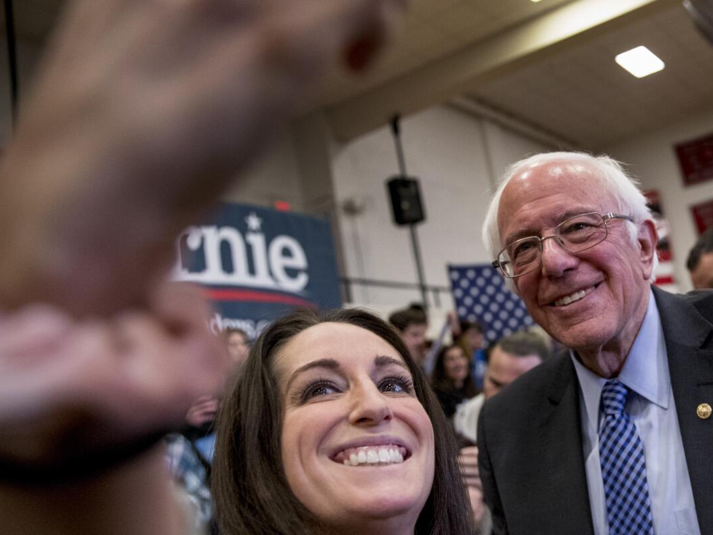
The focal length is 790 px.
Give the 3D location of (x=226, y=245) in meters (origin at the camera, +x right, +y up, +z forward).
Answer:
(-0.93, 0.16, 5.65)

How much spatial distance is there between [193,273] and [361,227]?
12.9ft

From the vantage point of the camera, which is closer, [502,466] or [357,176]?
[502,466]

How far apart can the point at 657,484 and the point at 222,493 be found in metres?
0.94

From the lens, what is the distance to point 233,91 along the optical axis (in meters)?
0.27

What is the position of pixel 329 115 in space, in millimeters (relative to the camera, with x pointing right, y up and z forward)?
(-297, 1688, 8783)

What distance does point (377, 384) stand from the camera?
4.86 ft

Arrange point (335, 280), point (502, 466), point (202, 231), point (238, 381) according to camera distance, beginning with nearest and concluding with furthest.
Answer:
point (238, 381), point (502, 466), point (202, 231), point (335, 280)

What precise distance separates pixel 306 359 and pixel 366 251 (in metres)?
7.38

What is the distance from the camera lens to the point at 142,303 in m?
0.30

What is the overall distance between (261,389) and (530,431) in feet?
2.73

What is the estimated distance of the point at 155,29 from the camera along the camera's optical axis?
287mm

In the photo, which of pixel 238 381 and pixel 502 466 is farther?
pixel 502 466

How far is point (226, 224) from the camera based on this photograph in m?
5.70

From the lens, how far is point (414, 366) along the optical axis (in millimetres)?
1668

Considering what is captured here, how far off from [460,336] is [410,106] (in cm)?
371

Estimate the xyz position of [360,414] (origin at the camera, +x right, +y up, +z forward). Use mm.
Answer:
(7, -254, 1363)

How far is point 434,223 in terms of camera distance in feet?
32.5

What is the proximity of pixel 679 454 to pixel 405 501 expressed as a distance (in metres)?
0.78

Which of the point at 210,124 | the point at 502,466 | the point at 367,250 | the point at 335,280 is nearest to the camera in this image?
the point at 210,124

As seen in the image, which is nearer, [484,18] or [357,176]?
[484,18]

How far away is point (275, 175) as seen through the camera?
8.54 m

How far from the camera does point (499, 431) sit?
211 cm
